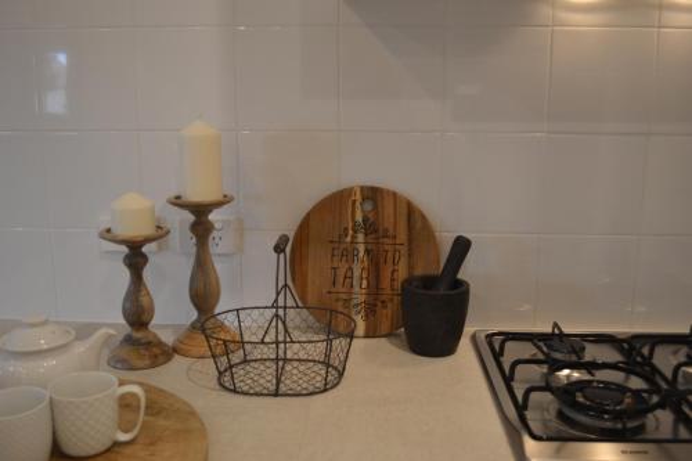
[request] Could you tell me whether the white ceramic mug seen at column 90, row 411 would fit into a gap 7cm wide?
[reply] No.
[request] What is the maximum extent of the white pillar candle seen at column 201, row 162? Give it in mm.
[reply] 127mm.
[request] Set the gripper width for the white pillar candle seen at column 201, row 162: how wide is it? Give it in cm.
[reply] 6.0cm.
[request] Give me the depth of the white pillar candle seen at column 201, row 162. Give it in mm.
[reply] 1749mm.
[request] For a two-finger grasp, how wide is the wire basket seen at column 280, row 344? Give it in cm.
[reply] 25.9cm.
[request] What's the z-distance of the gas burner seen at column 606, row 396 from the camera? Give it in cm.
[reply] 155.8cm.
